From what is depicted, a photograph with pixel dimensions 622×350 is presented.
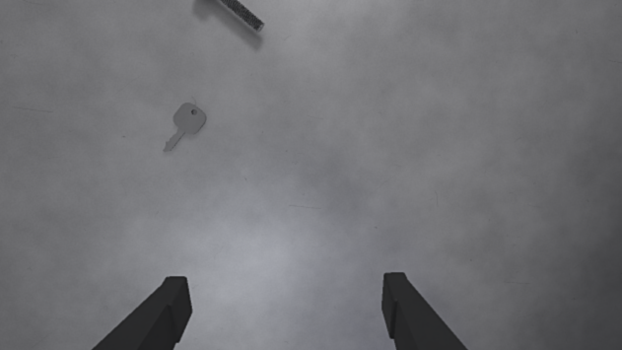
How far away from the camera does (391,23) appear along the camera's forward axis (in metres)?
0.250

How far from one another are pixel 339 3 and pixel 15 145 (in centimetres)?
24.5

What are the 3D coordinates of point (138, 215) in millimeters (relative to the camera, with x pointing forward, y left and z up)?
(251, 126, -30)

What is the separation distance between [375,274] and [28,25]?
0.302 m

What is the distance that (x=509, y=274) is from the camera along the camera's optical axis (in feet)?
0.966

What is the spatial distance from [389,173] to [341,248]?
71 mm

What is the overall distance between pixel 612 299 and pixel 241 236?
0.337 m

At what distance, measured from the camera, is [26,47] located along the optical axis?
226mm

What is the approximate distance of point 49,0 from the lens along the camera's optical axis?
0.732ft

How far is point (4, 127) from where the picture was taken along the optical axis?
0.760 ft

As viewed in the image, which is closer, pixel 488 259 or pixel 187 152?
pixel 187 152

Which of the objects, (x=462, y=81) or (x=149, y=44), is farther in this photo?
(x=462, y=81)

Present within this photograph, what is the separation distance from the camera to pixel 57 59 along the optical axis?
0.229m

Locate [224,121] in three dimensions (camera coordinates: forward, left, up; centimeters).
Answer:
(24.7, 6.3, 3.8)

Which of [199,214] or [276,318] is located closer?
[199,214]

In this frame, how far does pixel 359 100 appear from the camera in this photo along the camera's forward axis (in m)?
0.256

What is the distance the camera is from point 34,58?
0.746ft
